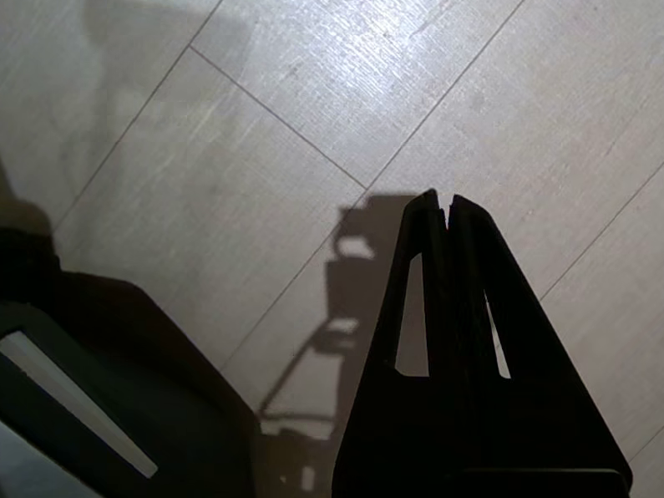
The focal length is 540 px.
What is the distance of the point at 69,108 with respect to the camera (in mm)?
499

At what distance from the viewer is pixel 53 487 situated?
30.2 cm

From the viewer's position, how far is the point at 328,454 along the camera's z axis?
0.569m

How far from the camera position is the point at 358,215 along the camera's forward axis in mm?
500

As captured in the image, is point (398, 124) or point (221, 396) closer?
point (398, 124)

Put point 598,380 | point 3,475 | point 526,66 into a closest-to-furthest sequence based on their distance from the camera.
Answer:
point 3,475 → point 526,66 → point 598,380

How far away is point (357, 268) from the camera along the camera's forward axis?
514 mm

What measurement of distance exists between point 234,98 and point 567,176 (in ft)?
1.010

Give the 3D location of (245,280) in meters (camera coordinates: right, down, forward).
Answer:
(-0.079, 0.029, 0.526)

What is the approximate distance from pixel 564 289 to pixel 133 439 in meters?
0.382

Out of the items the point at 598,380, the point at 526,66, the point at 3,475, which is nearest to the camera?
the point at 3,475

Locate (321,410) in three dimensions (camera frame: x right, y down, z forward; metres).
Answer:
(-0.009, 0.162, 0.553)

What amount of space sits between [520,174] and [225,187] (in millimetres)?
269

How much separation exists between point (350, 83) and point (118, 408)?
12.08 inches

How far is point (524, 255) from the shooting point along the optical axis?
0.493m

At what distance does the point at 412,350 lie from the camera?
532mm

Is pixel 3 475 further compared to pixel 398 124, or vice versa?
pixel 398 124

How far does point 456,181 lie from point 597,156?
13.2 cm

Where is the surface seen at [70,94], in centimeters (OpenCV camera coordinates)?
(-22.5, -13.5, 49.6)

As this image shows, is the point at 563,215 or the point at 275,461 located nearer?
the point at 563,215

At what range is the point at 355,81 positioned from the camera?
1.540ft

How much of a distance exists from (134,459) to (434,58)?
373 millimetres

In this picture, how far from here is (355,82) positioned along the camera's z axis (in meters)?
0.470
